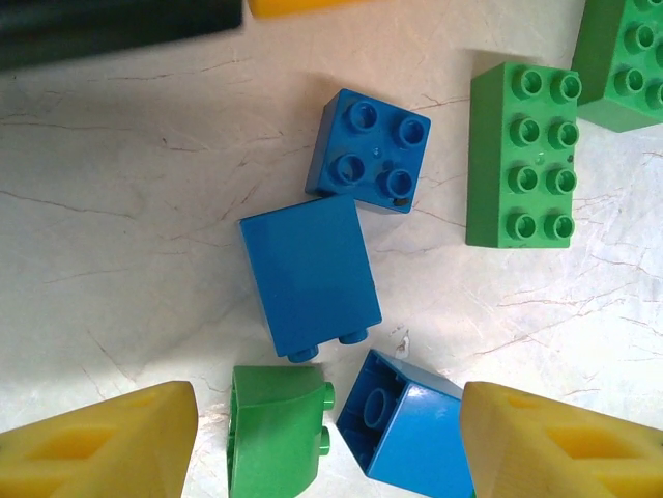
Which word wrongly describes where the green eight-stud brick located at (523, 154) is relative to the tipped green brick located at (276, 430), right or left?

left

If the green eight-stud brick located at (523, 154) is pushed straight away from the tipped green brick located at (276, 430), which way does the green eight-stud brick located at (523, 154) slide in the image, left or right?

right

